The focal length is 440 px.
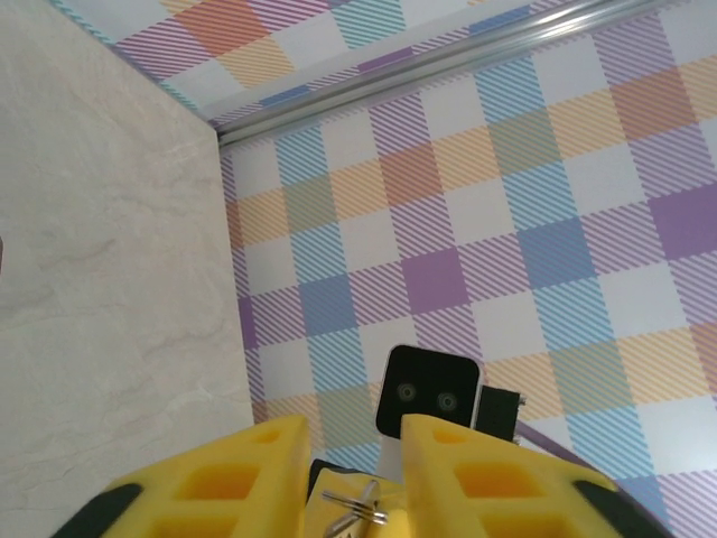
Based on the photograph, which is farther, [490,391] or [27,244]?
[27,244]

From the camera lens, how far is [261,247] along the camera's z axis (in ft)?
2.502

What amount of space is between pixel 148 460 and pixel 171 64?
20.03 inches

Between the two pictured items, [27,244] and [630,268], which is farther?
[630,268]

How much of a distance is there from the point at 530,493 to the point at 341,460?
2.174ft

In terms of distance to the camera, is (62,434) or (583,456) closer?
(62,434)

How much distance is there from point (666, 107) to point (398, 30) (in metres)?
0.393

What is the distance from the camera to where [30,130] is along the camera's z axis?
39.7cm

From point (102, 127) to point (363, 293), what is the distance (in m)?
0.415

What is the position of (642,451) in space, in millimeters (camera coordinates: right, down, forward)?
(377, 234, 564)

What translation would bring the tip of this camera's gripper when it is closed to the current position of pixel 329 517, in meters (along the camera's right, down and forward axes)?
(-0.006, 0.027, 0.017)

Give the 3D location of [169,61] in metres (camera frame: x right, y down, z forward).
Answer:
(-0.251, -0.288, 0.600)

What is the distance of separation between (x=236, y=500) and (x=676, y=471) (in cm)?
68.8

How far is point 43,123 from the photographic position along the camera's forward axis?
41.1cm

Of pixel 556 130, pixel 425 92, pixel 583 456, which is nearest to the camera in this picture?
pixel 583 456

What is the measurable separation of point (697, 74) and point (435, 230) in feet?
1.366

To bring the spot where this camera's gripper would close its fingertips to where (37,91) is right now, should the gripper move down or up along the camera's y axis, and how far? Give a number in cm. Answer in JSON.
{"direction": "up", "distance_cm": 20.5}

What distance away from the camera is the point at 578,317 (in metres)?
0.607

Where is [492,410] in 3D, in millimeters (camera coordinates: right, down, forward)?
(60, 60, 189)

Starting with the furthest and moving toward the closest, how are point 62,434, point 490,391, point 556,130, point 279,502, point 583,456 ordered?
1. point 556,130
2. point 583,456
3. point 62,434
4. point 490,391
5. point 279,502

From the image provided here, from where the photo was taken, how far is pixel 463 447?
73 mm

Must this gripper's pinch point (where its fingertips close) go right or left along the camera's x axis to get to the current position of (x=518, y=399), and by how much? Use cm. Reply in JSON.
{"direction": "right", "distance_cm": 7.2}

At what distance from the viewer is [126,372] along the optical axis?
43.9 cm

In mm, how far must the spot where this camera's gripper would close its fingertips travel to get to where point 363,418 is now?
610

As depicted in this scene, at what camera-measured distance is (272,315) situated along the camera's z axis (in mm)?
738

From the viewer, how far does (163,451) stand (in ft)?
1.511

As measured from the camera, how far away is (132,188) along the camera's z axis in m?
0.510
